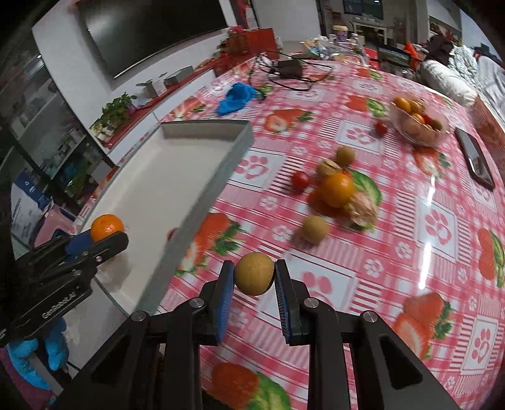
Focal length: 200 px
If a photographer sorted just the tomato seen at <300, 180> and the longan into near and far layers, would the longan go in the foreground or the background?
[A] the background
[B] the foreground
[B] the foreground
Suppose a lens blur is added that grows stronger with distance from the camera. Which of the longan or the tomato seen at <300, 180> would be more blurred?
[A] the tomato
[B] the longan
[A] the tomato
